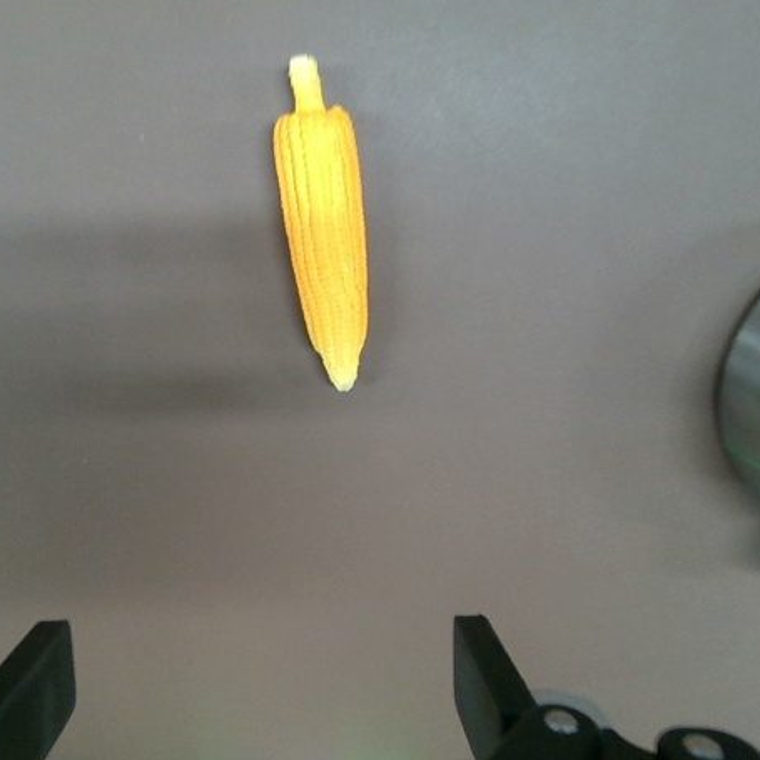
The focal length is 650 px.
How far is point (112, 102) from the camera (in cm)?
40.5
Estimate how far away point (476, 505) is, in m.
0.491
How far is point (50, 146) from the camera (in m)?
0.416
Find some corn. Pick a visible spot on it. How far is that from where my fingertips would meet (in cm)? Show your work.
Where the fingertips would meet: at (265, 625), depth ~ 16.4 cm
Corn: at (316, 161), depth ~ 37.0 cm
Forward = object depth - fingertip depth = 37.0 - 16.4 = 20.6 cm
Right of the fingertips ~ 1.6 cm
Down from the fingertips ~ -19.1 cm
Straight-line distance = sqrt(forward**2 + right**2 + down**2) = sqrt(20.6**2 + 1.6**2 + (-19.1)**2) = 28.1 cm
